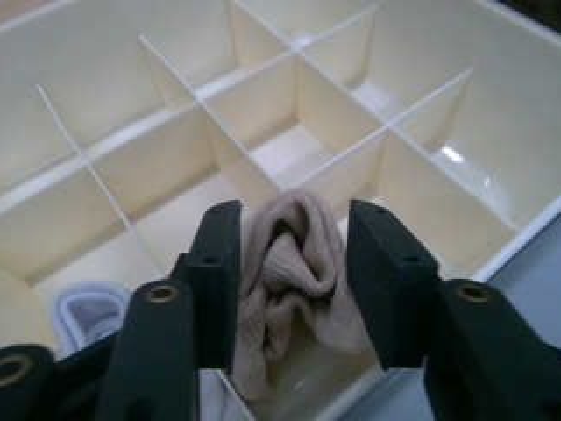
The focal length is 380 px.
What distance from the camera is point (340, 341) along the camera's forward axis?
8.9cm

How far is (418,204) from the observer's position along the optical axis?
0.18 meters

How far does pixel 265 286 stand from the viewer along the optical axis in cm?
9.6

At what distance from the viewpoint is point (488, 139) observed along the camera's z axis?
198 mm

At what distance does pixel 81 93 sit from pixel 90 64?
0.02 metres

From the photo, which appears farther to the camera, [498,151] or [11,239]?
[498,151]

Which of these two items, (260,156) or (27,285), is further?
(260,156)

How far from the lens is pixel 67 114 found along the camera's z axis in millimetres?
195

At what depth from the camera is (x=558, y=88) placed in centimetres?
16.0

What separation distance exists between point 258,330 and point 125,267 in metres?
0.11

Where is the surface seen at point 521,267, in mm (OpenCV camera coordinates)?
(115, 27, 188)

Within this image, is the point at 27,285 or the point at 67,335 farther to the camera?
the point at 27,285

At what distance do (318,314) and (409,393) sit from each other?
0.09 meters

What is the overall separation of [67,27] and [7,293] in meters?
0.12

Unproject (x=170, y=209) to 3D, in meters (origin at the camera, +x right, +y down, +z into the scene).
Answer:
(-0.058, 0.000, 0.196)

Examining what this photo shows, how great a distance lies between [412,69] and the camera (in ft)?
0.69

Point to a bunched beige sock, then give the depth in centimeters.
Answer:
(297,271), 8.8 centimeters

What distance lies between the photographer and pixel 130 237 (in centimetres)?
18.8
